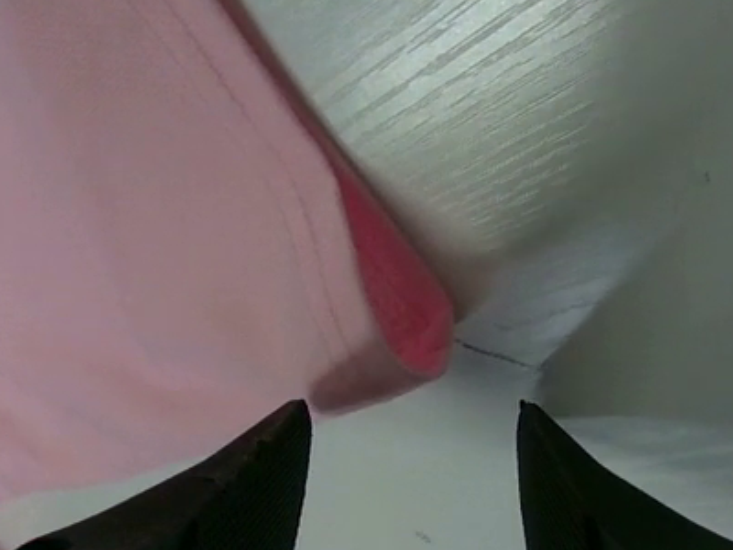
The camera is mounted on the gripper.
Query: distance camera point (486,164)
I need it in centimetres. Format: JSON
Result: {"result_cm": 12.6}
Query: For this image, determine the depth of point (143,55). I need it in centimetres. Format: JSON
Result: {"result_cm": 15.0}
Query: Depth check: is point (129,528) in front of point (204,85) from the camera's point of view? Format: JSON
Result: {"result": true}
